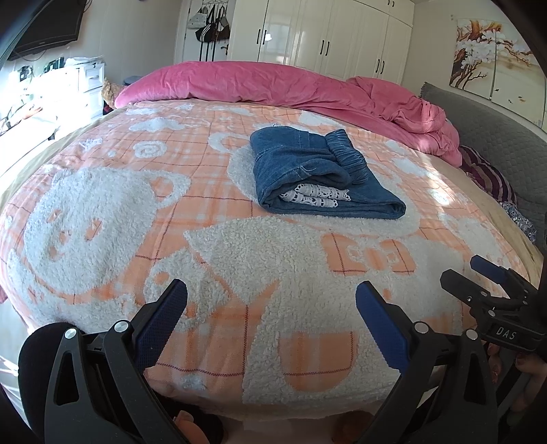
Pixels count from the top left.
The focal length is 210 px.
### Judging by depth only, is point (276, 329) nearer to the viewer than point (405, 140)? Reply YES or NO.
YES

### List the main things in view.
Bed, folded trousers, bunched-up cover, cupboard, wall art, gripper

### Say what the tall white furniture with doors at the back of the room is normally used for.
It is normally used for storing clothes and other belongings.

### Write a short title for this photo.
Folded Jeans on a Patterned Bed

